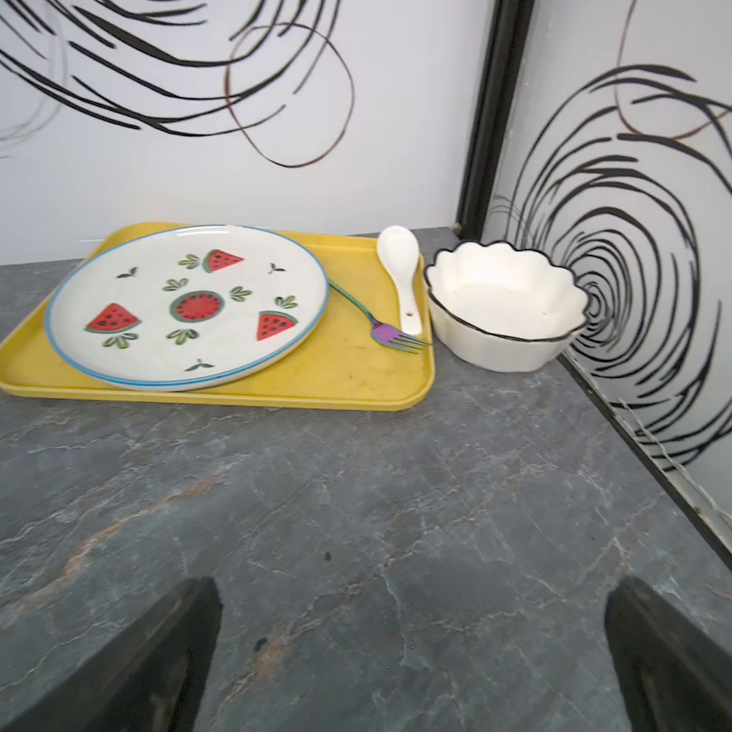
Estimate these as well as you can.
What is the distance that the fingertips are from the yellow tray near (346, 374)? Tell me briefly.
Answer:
22.6 cm.
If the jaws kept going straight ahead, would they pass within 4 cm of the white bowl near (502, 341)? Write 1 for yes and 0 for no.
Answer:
0
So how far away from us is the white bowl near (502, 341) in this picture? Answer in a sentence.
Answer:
I'd estimate 30.0 cm.
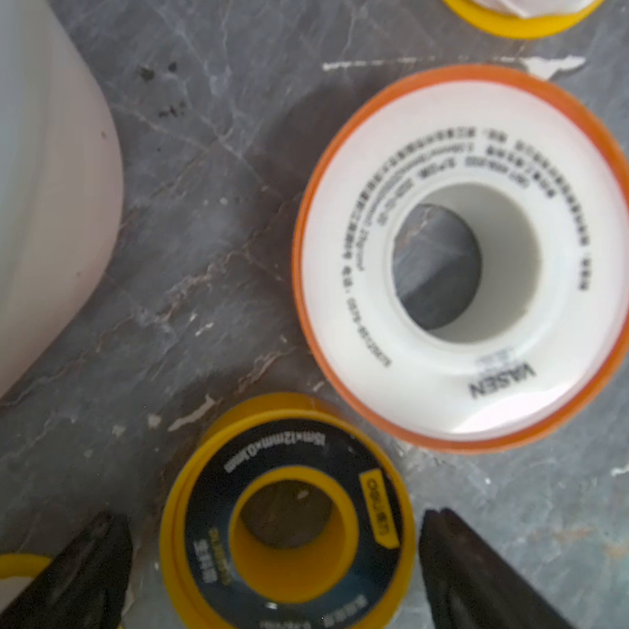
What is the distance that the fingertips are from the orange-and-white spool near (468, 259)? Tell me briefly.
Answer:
7.9 cm.
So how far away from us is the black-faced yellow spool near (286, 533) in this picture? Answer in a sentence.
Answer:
I'd estimate 10.8 cm.
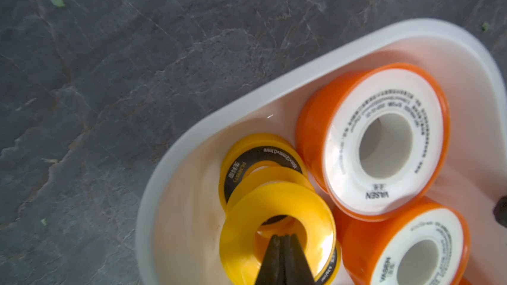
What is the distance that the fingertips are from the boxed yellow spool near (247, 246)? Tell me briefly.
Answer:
1.7 cm.
